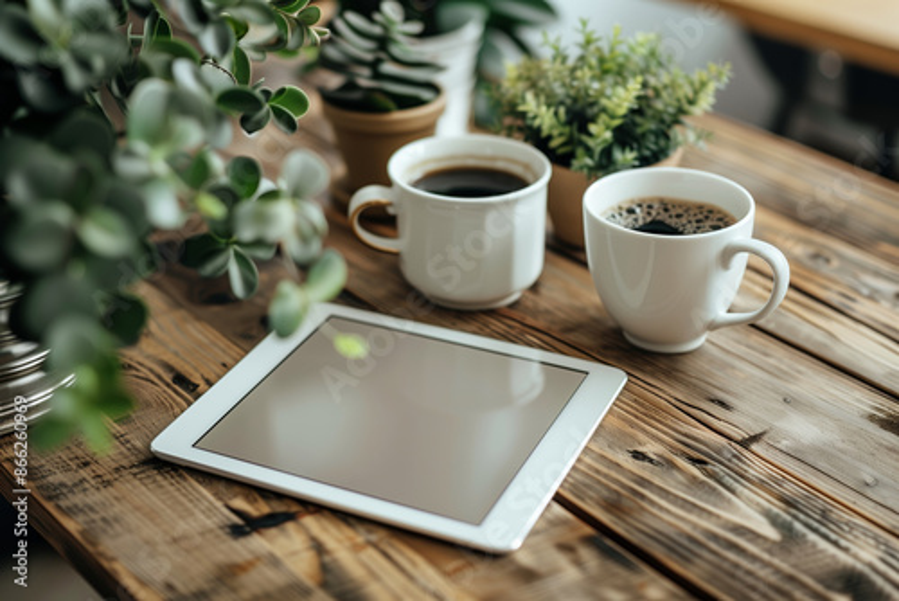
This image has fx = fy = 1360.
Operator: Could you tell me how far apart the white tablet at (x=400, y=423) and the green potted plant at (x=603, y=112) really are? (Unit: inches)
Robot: 9.1 inches
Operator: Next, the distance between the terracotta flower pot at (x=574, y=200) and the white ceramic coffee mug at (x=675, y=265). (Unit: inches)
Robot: 5.2 inches
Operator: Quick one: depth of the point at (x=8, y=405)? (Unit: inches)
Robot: 27.1 inches
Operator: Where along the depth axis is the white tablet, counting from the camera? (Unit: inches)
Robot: 27.3 inches
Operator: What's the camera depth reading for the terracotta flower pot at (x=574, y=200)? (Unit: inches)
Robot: 32.3 inches
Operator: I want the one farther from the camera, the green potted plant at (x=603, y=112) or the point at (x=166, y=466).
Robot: The green potted plant at (x=603, y=112)
